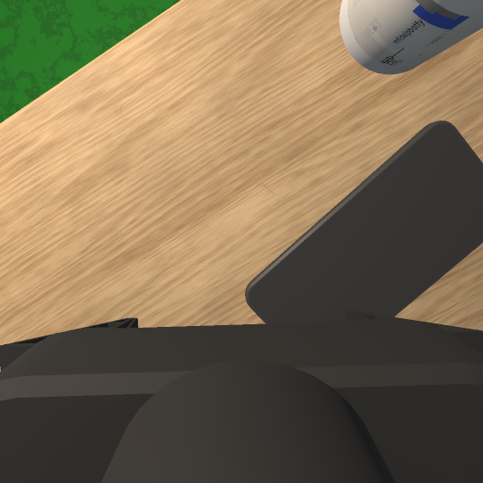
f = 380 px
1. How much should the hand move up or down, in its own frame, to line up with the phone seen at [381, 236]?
0.029 metres up
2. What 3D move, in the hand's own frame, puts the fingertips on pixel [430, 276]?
0.115 metres right, 0.005 metres up, 0.066 metres forward
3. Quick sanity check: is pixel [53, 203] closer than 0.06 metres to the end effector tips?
No
